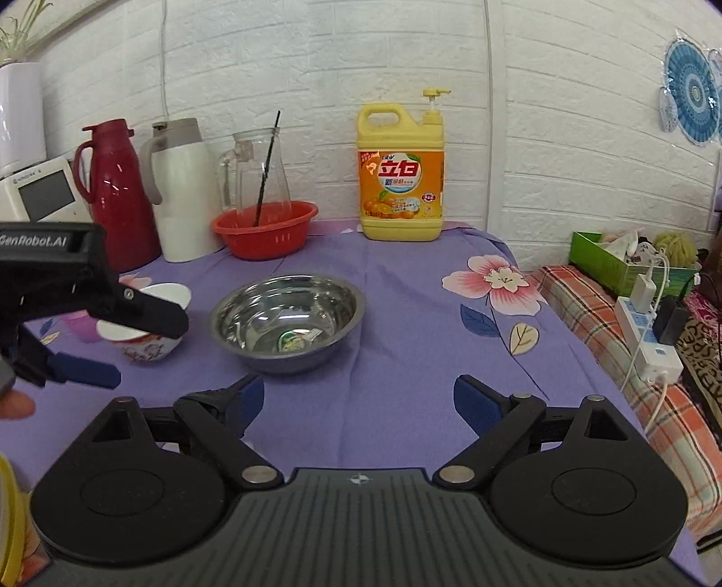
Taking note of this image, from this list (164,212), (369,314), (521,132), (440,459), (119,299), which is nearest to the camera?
(119,299)

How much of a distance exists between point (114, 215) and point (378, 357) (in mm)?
559

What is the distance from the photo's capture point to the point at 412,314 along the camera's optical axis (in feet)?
1.191

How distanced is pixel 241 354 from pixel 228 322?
63mm

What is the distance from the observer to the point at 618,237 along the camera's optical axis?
0.610m

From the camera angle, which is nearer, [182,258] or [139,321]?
[139,321]

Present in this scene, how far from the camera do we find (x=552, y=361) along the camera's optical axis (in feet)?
0.896

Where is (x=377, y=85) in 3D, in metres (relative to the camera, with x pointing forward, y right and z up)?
(0.541, 0.030, 0.388)

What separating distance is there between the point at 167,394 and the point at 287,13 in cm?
66.0

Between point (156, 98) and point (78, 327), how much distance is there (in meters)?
0.523

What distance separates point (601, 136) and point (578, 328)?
44.6 centimetres

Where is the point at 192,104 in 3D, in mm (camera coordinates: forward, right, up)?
(547, -346, 389)

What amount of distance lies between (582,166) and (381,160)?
1.538ft

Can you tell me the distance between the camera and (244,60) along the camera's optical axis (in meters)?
0.510

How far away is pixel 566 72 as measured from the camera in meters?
0.490

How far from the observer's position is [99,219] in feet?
1.616

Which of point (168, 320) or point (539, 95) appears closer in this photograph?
point (168, 320)

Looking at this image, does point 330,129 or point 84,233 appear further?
point 330,129

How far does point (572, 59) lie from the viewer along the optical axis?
1.549 ft

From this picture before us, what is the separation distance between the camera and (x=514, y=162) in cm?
59.9

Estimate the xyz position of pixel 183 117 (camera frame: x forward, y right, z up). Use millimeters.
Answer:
(559, -370, 368)

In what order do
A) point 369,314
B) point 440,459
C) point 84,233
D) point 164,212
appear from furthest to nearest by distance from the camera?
point 164,212
point 369,314
point 440,459
point 84,233

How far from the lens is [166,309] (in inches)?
5.59
